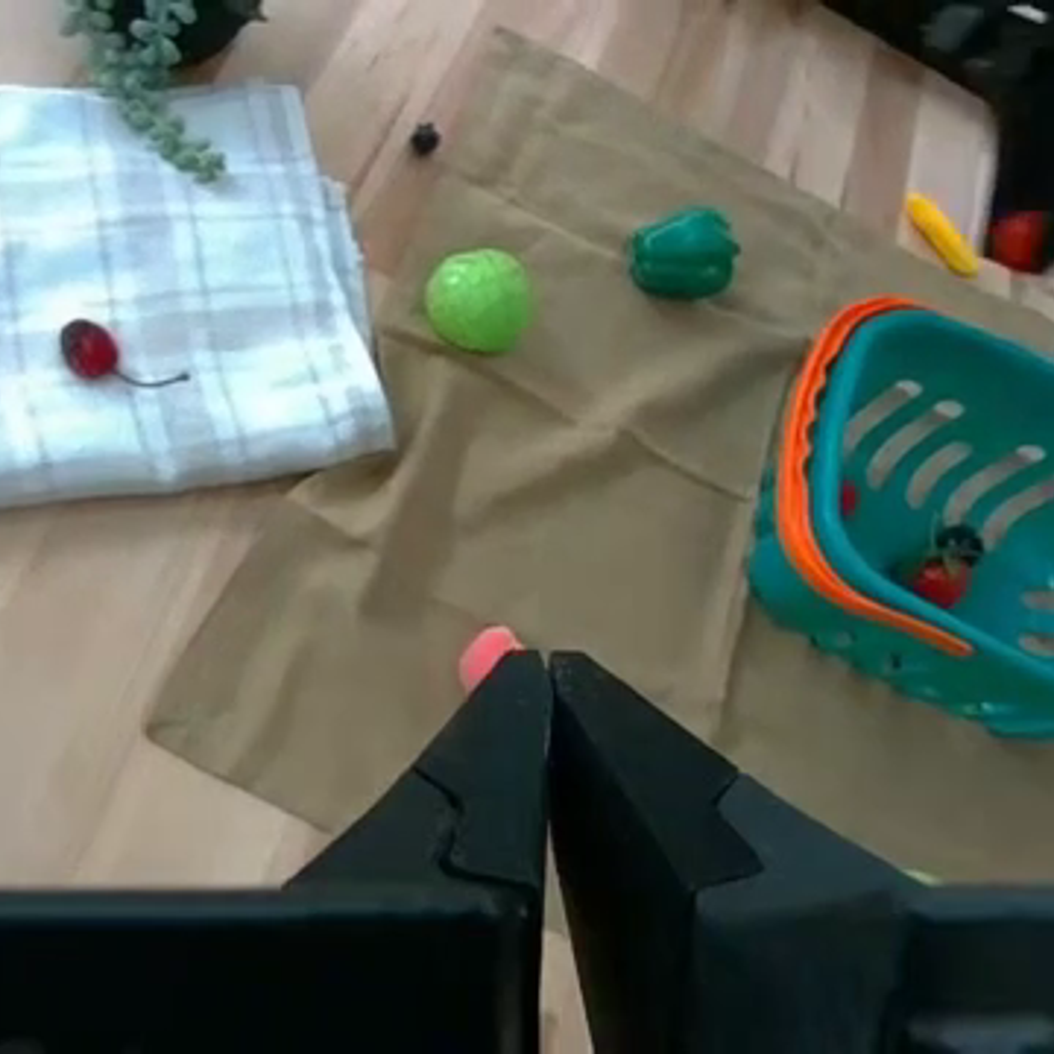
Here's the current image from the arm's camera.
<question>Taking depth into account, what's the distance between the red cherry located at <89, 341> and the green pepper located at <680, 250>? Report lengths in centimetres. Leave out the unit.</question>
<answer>29.4</answer>
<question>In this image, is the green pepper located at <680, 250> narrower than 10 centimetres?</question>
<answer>Yes</answer>
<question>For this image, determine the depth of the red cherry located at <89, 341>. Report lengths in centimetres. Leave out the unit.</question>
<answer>37.8</answer>
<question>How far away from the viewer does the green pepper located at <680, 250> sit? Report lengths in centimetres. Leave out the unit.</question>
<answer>49.3</answer>
